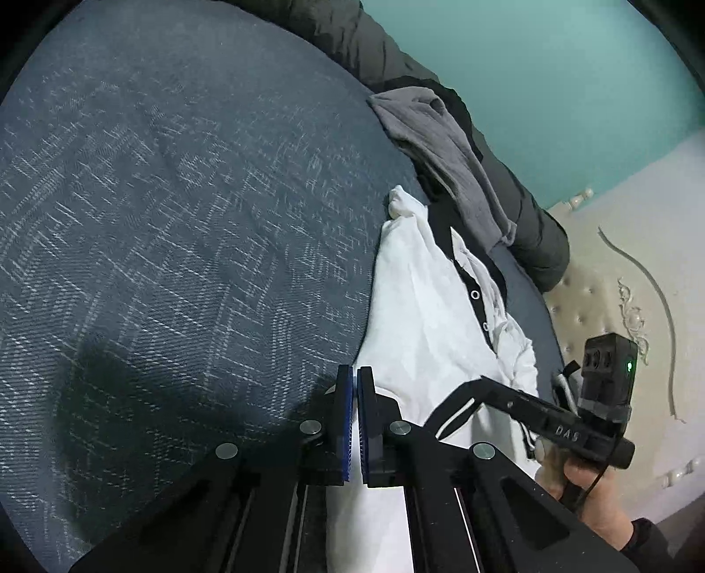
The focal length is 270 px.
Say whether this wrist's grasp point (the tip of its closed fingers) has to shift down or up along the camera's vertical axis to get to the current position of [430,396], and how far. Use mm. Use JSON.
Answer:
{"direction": "down", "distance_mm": 28}

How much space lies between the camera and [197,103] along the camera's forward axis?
0.13 metres

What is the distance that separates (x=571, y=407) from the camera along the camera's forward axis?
1.749ft

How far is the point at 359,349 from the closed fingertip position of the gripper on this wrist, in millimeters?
27

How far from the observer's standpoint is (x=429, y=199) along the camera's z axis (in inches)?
16.20

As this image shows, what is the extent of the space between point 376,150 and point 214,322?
1.081 ft

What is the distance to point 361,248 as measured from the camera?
0.20m

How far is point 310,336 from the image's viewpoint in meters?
0.13

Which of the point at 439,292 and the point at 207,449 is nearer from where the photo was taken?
the point at 207,449

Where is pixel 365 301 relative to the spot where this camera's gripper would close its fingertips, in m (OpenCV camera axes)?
(0.008, -0.034, 0.046)

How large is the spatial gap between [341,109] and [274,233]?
298mm

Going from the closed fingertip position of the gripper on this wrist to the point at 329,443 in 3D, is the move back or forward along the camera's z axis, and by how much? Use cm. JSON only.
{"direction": "back", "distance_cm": 5.4}

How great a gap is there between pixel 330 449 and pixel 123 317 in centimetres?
8.4

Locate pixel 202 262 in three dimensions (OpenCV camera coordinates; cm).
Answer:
(-6.5, -1.7, 10.4)

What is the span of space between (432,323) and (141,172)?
0.22 meters

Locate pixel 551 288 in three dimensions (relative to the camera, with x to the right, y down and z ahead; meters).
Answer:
(0.876, -0.057, 0.978)

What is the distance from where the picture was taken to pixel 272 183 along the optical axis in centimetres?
15.7

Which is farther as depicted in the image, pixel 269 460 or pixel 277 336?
pixel 277 336

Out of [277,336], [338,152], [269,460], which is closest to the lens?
[269,460]

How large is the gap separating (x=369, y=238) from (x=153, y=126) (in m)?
0.18

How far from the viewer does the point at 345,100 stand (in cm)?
35.7

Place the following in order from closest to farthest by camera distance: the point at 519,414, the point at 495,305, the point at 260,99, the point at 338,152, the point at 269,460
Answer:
the point at 269,460 < the point at 519,414 < the point at 260,99 < the point at 338,152 < the point at 495,305

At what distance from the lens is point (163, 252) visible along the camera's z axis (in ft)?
0.30

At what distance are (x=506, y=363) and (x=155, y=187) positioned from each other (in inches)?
16.19

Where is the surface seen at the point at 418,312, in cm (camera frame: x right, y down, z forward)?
(4.9, 0.9, 20.1)

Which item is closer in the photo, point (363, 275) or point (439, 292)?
point (363, 275)

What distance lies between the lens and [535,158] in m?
0.91
